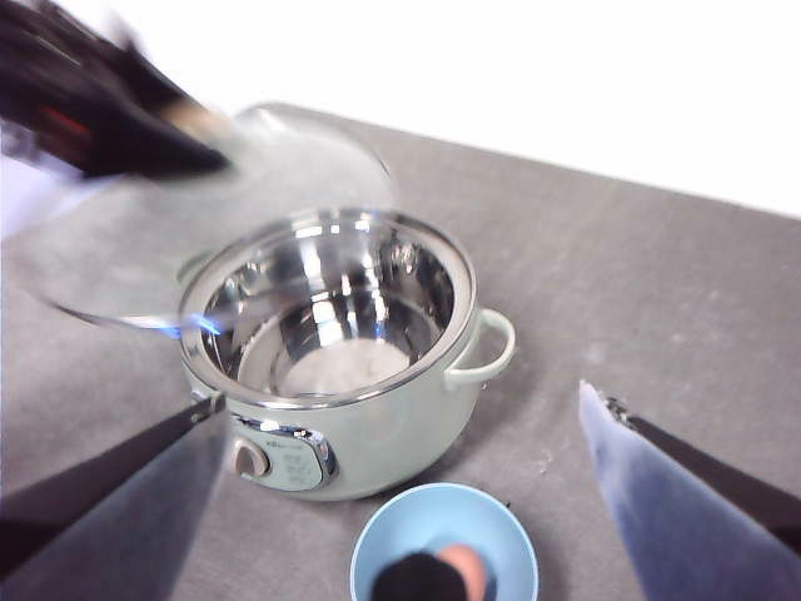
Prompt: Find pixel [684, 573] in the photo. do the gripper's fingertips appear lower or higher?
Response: higher

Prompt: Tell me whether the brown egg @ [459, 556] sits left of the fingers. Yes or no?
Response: no

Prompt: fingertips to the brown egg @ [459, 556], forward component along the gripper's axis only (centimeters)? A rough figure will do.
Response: 18 cm

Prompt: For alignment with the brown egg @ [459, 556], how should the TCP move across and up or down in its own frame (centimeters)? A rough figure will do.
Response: right by 3 cm, down by 23 cm

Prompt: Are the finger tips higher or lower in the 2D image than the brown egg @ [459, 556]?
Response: higher

